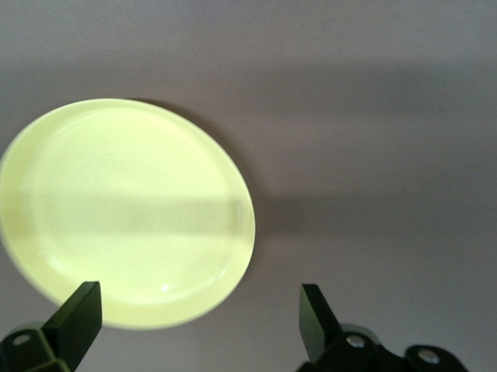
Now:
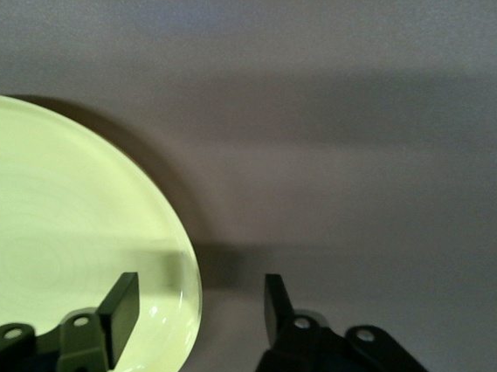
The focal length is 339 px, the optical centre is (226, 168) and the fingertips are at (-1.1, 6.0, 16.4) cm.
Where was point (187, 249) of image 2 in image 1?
[246, 200]
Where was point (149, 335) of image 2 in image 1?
[215, 262]
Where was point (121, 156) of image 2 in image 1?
[204, 136]
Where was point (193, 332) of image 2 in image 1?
[246, 259]
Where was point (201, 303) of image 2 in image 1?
[253, 238]
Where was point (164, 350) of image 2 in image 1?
[225, 272]
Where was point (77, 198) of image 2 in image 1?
[170, 166]
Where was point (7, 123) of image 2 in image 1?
[127, 116]
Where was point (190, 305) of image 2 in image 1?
[245, 239]
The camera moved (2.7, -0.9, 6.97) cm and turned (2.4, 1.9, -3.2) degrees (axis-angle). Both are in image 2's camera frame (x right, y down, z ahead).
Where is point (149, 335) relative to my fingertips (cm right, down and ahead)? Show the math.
In image 1: (215, 262)
Lens distortion: small
Without the rotation = (215, 262) rotated by (-2.4, -1.9, 3.2) degrees = (198, 277)
Parallax in y = 277 − 335 = -58 px
Pixels from centre = 277 − 168 = 109 px
Depth = (focal length × move down − pixels from centre × move ahead) / parallax = (339 × (-0.9) − 109 × 6.97) / (-58) = (-305.1 − 759.73) / (-58) = -1064.83 / (-58) = 18.4 cm
Right of the camera = (x − centre x) × depth / focal length = (149 − 226) × 18.4 / 339 = -4.2 cm
Down from the camera = (y − centre y) × depth / focal length = (335 − 168) × 18.4 / 339 = 9.1 cm
Offset = (right, down, depth) − fingertips = (-4.2, 9.1, 18.4) − (-1.1, 6.0, 16.4) = (-3.1, 3.1, 2.0) cm
Between the fingers? no
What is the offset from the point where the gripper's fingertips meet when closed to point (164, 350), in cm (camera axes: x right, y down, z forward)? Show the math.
In image 1: (225, 272)
Lens distortion: small
Without the rotation = (225, 272) rotated by (-2.4, -1.9, 3.2) degrees = (207, 287)
Parallax in y = 287 − 350 = -63 px
Pixels from centre = 287 − 168 = 119 px
Depth = (focal length × move down − pixels from centre × move ahead) / parallax = (339 × (-0.9) − 119 × 6.97) / (-63) = (-305.1 − 829.43) / (-63) = -1134.53 / (-63) = 18.0 cm
Right of the camera = (x − centre x) × depth / focal length = (164 − 226) × 18.0 / 339 = -3.3 cm
Down from the camera = (y − centre y) × depth / focal length = (350 − 168) × 18.0 / 339 = 9.7 cm
Offset = (right, down, depth) − fingertips = (-3.3, 9.7, 18.0) − (-1.1, 6.0, 16.4) = (-2.2, 3.7, 1.6) cm
Between the fingers? no
